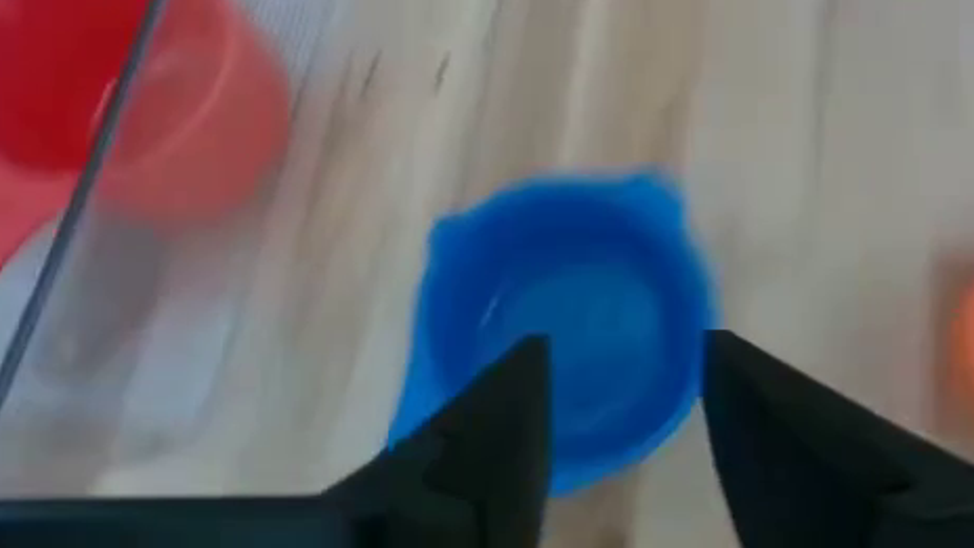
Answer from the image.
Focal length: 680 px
Question: Relative to the gripper's current aim, how far over and up or down is the red measuring cup near (55, 15) (centimeters)? Round it. Just the number. Use signs: + is right and up.
Answer: (-17, 5)

Question: I need the approach-axis distance from the fingertips to the red measuring cup near (55, 15). (Unit: centimeters) Round it. Just the number.
Answer: 12

